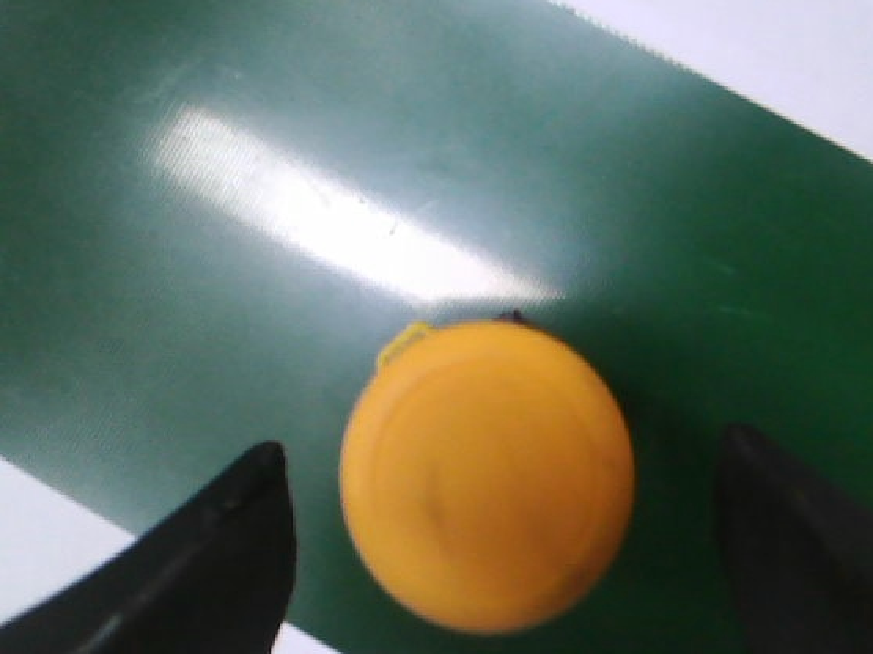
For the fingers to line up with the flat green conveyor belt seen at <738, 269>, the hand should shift 50 millimetres to the right.
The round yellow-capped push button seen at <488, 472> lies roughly 10 millimetres from the fingertips.
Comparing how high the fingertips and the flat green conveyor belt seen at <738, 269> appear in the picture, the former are lower.
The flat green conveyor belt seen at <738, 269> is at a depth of 173 millimetres.
